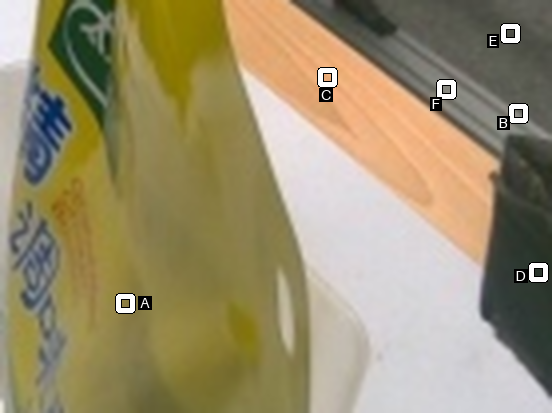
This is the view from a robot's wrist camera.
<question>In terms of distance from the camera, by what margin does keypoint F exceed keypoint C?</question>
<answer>936 millimetres</answer>
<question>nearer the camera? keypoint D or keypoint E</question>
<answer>keypoint D</answer>
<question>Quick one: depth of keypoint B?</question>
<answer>1335 millimetres</answer>
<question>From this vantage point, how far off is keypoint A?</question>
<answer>117 millimetres</answer>
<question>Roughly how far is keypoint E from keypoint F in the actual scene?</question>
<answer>187 millimetres</answer>
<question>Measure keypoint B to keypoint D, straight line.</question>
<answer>1292 millimetres</answer>
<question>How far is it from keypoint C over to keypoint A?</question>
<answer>308 millimetres</answer>
